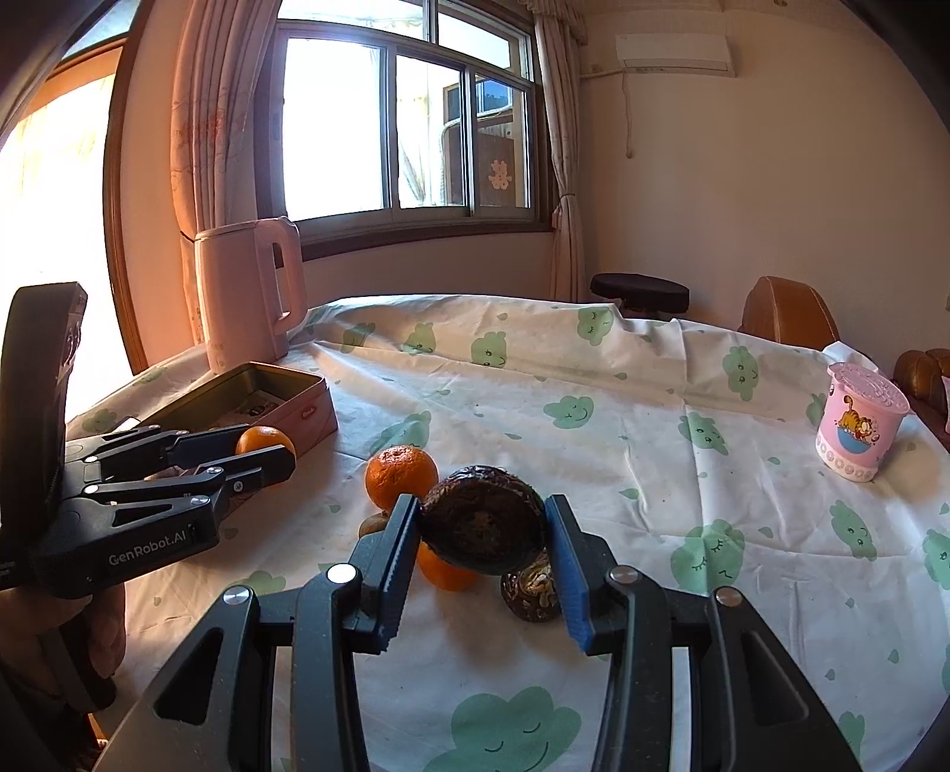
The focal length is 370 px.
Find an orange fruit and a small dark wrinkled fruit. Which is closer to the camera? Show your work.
Orange fruit: pixel (397, 470), depth ≈ 20.7 cm
Small dark wrinkled fruit: pixel (529, 593), depth ≈ 14.8 cm
Comparison: 14.8 < 20.7
Closer: small dark wrinkled fruit
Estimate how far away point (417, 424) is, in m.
0.305
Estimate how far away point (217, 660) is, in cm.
4.6
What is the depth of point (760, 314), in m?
1.127
